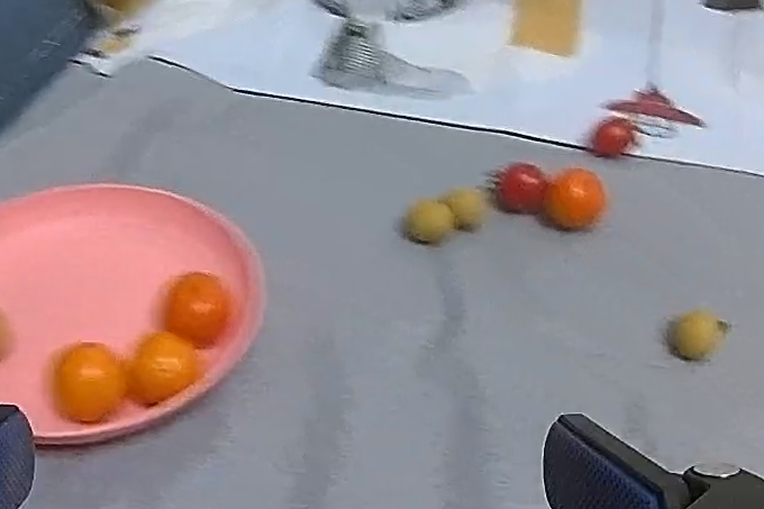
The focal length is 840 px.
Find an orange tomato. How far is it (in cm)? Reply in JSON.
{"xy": [194, 312], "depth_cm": 42.3}
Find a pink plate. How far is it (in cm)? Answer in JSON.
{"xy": [82, 262], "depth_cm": 48.1}
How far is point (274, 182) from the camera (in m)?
0.562
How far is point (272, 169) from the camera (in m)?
0.575
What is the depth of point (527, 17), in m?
0.697
